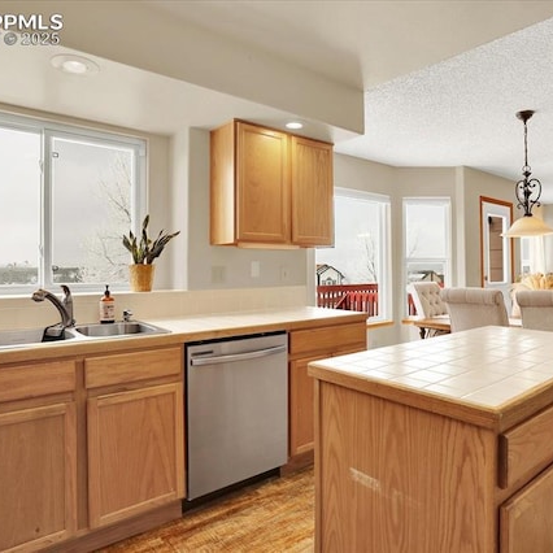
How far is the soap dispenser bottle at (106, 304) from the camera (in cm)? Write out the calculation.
Edge pixels: (106, 284), (107, 323)
True size ≈ 22.1 cm
Apparent size = √((107 - 106)² + (323 - 284)²) = 39 px
Focal length ≈ 430 px
Depth = focal length × true size / apparent size = 430 × 22.1 / 39 = 243.7 cm
